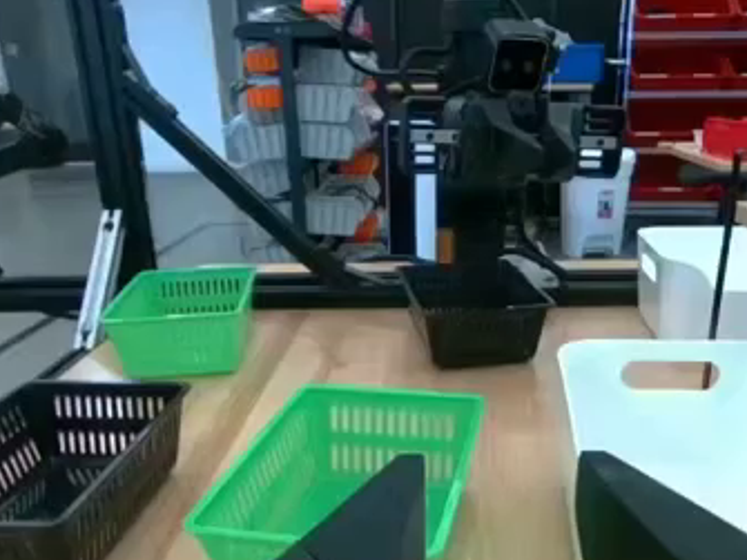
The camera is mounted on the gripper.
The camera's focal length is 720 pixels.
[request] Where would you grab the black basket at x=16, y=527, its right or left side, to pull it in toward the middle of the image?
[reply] right
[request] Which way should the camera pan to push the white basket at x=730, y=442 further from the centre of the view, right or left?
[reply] left
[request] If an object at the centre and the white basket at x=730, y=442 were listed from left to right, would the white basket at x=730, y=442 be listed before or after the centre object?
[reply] after
